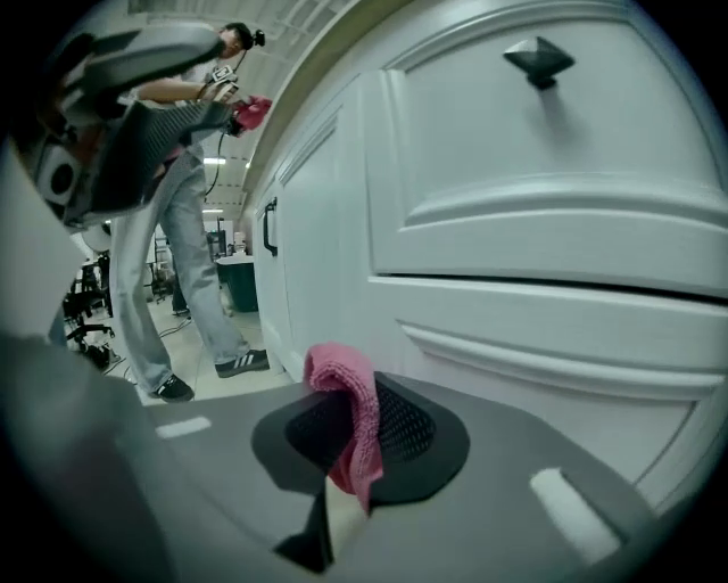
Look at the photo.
<question>What's the distance from my viewpoint to the spot at <427, 336>? No need to be exact.</question>
<answer>about 11 centimeters</answer>
<question>how far is it the spot at <281, 334> to the spot at <480, 211>
No need to be exact.</question>
<answer>about 44 centimeters</answer>
<question>Range to the spot at <491, 261>? No need to be exact.</question>
<answer>about 8 centimeters</answer>
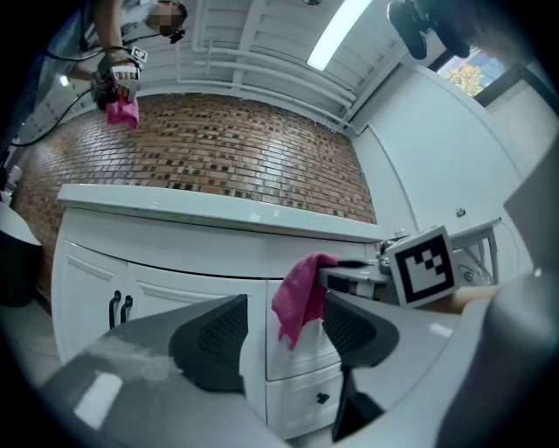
<question>What's the distance from my viewpoint to the spot at <272, 188>? No need to be exact.</question>
<answer>about 90 centimeters</answer>
<question>how far is it the spot at <307, 268> to the spot at <272, 188>
No need to be exact.</question>
<answer>about 80 centimeters</answer>
<question>Range to the spot at <356, 153>? No need to be exact.</question>
<answer>about 152 centimeters</answer>
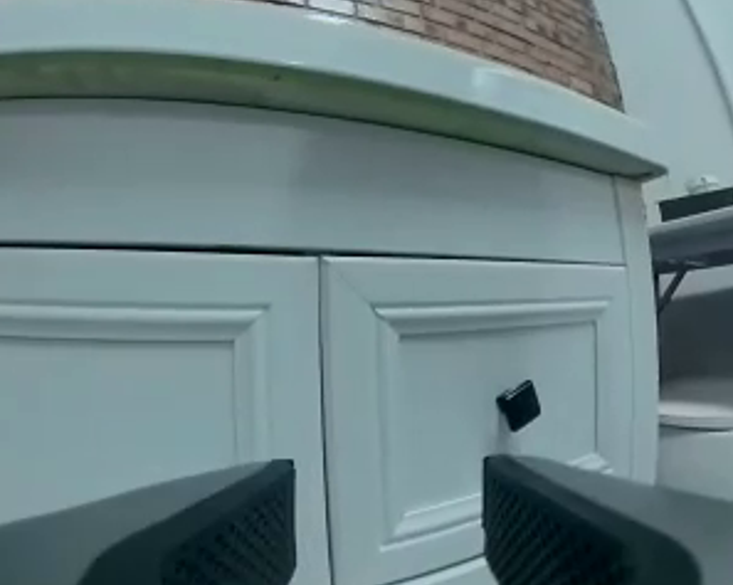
<question>What's the distance from my viewpoint to the spot at <132, 470>? No need to be exact.</question>
<answer>about 18 centimeters</answer>
<question>how far is it the spot at <176, 494> to the spot at <509, 151>
No need to be exact.</question>
<answer>about 30 centimeters</answer>
<question>Range to the spot at <176, 494>? No need to be exact.</question>
<answer>about 7 centimeters</answer>
